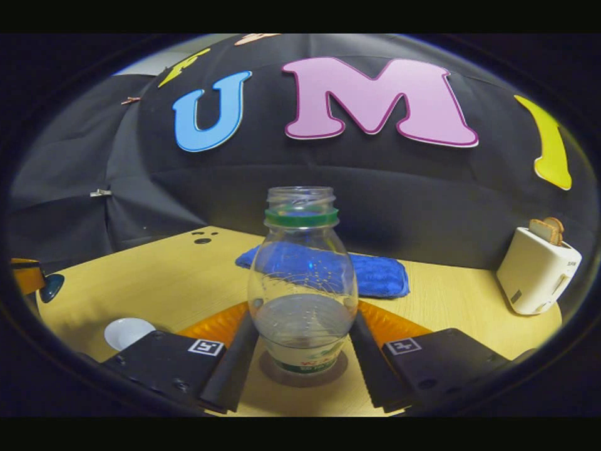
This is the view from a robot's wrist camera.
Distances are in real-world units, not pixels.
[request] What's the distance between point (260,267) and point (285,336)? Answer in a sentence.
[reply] They're about 4.5 centimeters apart.
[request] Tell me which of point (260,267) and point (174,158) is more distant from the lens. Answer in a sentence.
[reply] Point (174,158) is more distant.
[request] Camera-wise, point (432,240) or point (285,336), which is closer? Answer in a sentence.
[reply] That's point (285,336).
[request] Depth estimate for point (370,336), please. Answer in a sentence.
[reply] That's 8.8 centimeters.
